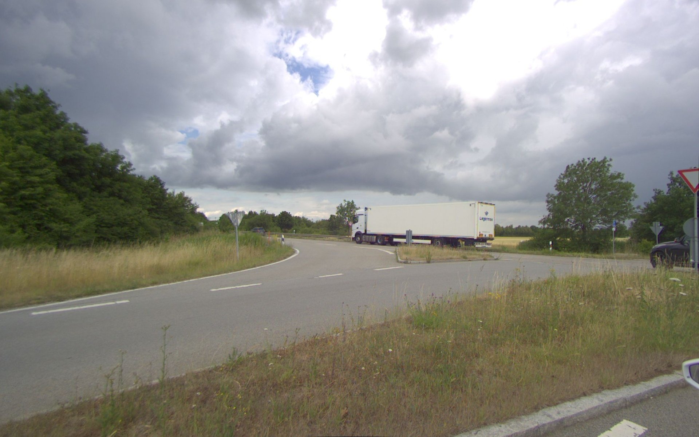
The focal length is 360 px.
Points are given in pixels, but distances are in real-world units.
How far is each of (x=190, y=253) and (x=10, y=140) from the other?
12.1 m

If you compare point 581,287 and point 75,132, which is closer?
point 581,287

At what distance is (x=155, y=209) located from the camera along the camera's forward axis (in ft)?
112

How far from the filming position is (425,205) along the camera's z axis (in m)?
32.8

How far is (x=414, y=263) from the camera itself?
1436 cm

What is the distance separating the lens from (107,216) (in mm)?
22630

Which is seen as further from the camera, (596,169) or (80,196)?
(596,169)

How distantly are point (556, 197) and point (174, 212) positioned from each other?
37.7 metres

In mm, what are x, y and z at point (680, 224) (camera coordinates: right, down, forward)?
(35114, 321, 38292)

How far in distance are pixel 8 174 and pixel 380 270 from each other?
19.5 metres

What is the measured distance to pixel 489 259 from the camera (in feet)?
53.4

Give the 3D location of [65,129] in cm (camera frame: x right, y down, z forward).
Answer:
(-1788, -548, 2234)

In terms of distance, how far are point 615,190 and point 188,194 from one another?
4154 cm

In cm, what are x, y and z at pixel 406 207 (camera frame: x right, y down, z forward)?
(526, -131, 3461)

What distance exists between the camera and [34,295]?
8154mm

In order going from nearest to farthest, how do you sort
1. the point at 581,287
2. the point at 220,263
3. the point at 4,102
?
the point at 581,287 < the point at 220,263 < the point at 4,102

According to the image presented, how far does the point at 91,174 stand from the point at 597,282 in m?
29.2

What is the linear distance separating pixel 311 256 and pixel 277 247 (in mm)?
4956

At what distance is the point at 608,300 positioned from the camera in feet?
22.0

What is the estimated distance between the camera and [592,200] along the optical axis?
35.6 m

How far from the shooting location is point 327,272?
459 inches

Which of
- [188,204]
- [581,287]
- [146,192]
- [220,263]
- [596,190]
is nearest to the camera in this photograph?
[581,287]
